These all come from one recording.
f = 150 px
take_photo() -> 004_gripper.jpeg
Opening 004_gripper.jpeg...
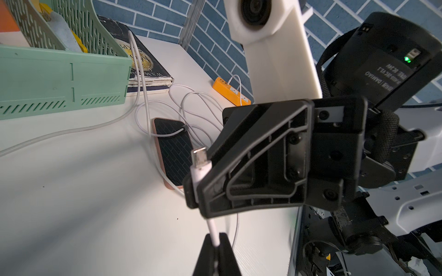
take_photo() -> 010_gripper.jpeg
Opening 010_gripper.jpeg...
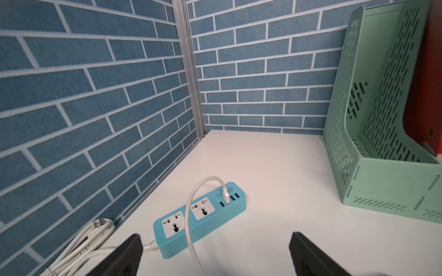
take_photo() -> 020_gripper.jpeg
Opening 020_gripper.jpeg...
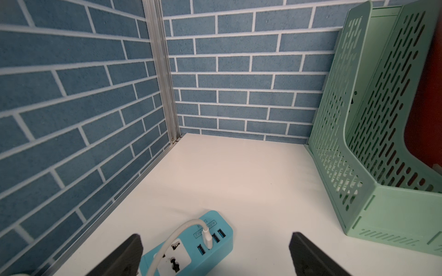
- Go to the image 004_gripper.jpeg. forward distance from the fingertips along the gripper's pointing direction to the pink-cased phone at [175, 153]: 7.1in.
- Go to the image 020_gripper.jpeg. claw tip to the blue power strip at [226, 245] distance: 4.7in.
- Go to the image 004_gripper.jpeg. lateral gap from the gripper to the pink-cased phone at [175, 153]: Left by 3.0in.
